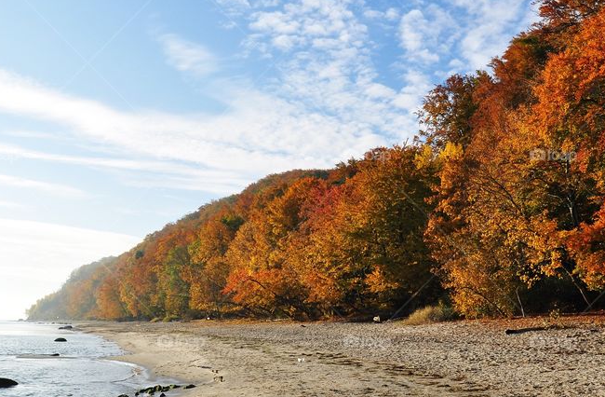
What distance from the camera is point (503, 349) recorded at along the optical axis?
58.7ft

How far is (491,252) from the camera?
29.5 m

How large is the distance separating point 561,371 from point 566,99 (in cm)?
1737

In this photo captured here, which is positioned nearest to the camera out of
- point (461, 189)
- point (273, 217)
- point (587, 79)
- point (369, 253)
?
point (587, 79)

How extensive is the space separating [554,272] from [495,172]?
6.57 metres

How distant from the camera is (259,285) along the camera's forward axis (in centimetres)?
5739

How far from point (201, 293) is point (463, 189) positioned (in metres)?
51.5

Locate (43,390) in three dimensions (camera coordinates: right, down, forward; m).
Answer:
(-9.74, 7.20, 21.48)

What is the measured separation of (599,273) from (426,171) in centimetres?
2130

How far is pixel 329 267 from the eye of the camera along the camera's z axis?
4671 centimetres

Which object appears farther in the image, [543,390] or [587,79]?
[587,79]

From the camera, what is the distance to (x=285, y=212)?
226ft

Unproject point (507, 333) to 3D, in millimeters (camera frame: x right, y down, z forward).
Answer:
(8937, 5841, 22691)

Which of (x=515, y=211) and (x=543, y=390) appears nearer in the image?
(x=543, y=390)

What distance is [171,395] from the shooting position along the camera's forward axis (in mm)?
16805

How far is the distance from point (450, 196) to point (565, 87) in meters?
13.6

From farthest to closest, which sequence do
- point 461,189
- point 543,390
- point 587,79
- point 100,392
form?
point 461,189 > point 587,79 > point 100,392 > point 543,390

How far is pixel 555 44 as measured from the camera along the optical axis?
35460 millimetres

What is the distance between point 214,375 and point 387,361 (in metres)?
6.26

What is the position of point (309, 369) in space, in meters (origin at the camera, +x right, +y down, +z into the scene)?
(0.27, 5.54, 17.64)

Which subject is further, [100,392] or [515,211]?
[515,211]

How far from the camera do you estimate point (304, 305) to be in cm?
5456

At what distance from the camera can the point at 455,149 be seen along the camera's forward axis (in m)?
44.2
